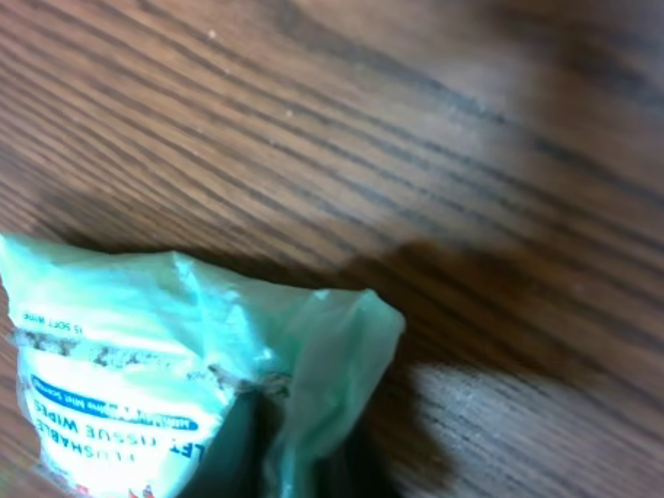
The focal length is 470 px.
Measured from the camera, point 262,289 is 10.6 centimetres away.
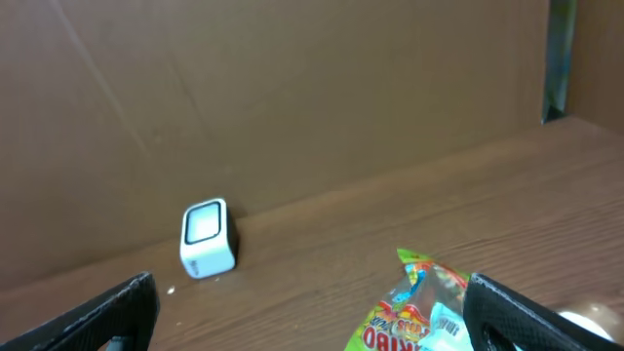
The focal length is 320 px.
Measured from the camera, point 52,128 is 59.5 centimetres away.
